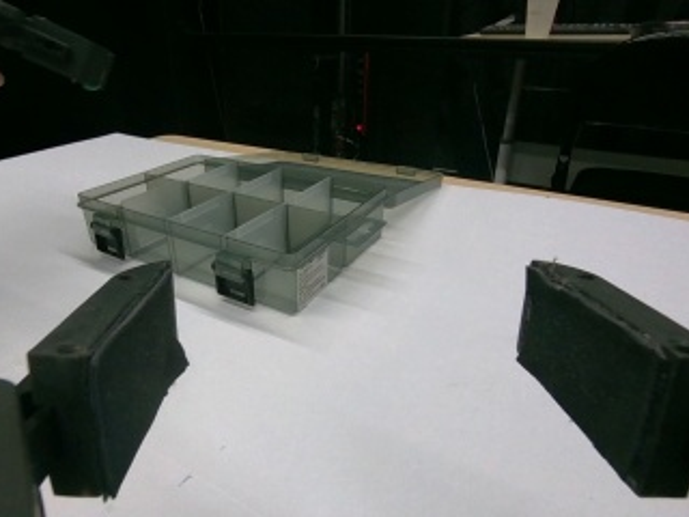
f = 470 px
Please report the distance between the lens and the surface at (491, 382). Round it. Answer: Looks like 23cm.
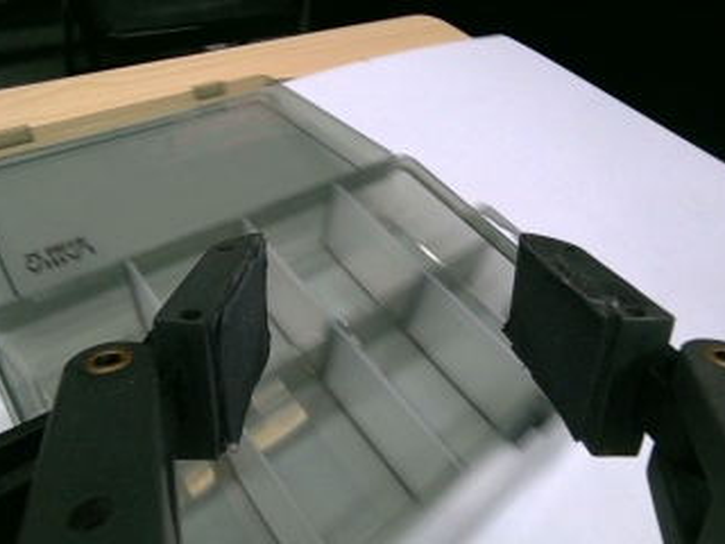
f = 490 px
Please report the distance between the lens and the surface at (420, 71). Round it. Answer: Looks like 40cm.
